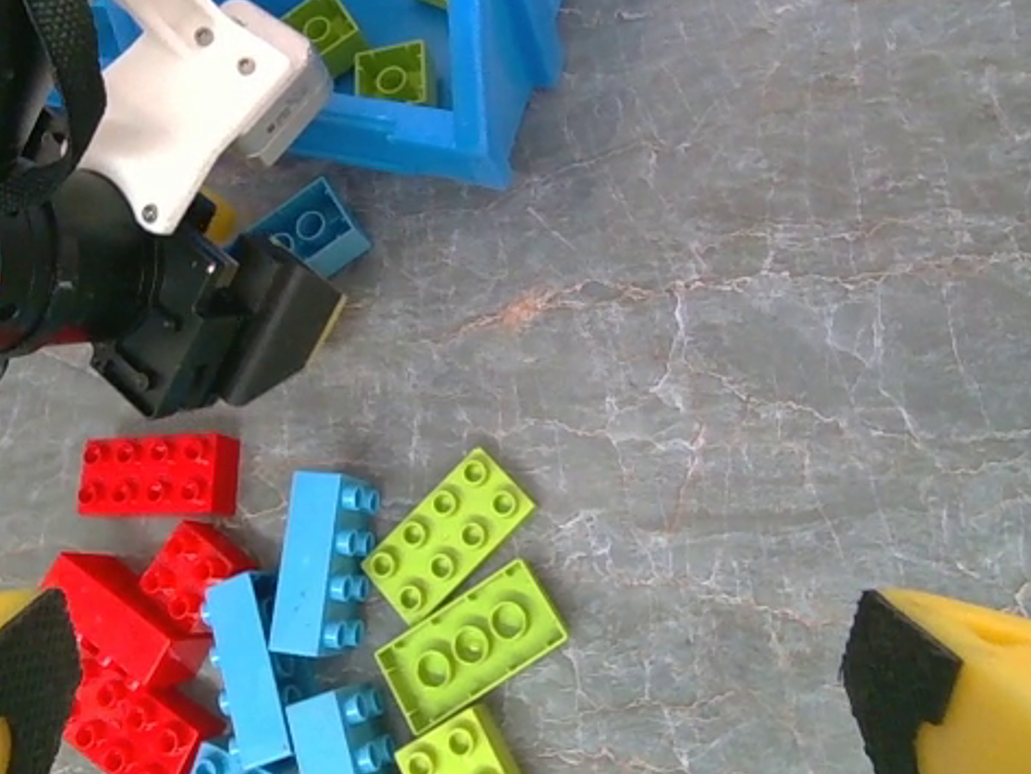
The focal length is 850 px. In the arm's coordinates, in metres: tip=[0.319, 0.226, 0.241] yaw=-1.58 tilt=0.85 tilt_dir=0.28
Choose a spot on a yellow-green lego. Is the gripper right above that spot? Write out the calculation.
Yellow-green lego: at (474, 511)
Spot straight below the gripper: (652, 624)
Offset right in the picture ~ -0.060 m
Offset up in the picture ~ 0.039 m
Picture right, in the arm's axes = (cos(yaw), sin(yaw)) = (cos(-1.58), sin(-1.58)) = (-0.009, -1.000)
Picture up, in the arm's axes = (-sin(yaw), cos(yaw)) = (1.000, -0.009)
Move = offset right * picture right + offset up * picture up = -0.060 * (-0.009, -1.000) + 0.039 * (1.000, -0.009) = (0.040, 0.060) m
New position = tip + move = (0.319, 0.226) + (0.040, 0.060) = (0.359, 0.286) m
Distance to move = sqrt(0.040**2 + 0.060**2) = 0.072 m
Lined up (within 0.02 m)? 0.072 >= 0.02, so no
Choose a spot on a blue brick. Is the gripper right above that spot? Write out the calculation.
Blue brick: at (323, 587)
Spot straight below the gripper: (652, 624)
Offset right in the picture ~ -0.109 m
Offset up in the picture ~ 0.012 m
Picture right, in the arm's axes = (cos(yaw), sin(yaw)) = (cos(-1.58), sin(-1.58)) = (-0.009, -1.000)
Picture up, in the arm's axes = (-sin(yaw), cos(yaw)) = (1.000, -0.009)
Move = offset right * picture right + offset up * picture up = -0.109 * (-0.009, -1.000) + 0.012 * (1.000, -0.009) = (0.013, 0.109) m
New position = tip + move = (0.319, 0.226) + (0.013, 0.109) = (0.332, 0.335) m
Distance to move = sqrt(0.013**2 + 0.109**2) = 0.110 m
Lined up (within 0.02 m)? 0.110 >= 0.02, so no
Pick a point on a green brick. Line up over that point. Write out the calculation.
Green brick: at (502, 626)
Spot straight below the gripper: (652, 624)
Offset right in the picture ~ -0.051 m
Offset up in the picture ~ -0.001 m
Picture right, in the arm's axes = (cos(yaw), sin(yaw)) = (cos(-1.58), sin(-1.58)) = (-0.009, -1.000)
Picture up, in the arm's axes = (-sin(yaw), cos(yaw)) = (1.000, -0.009)
Move = offset right * picture right + offset up * picture up = -0.051 * (-0.009, -1.000) + (-0.001) * (1.000, -0.009) = (-0.001, 0.051) m
New position = tip + move = (0.319, 0.226) + (-0.001, 0.051) = (0.318, 0.277) m
Distance to move = sqrt((-0.001)**2 + 0.051**2) = 0.051 m
Already lined up (within 0.02 m)? 0.051 >= 0.02, so no
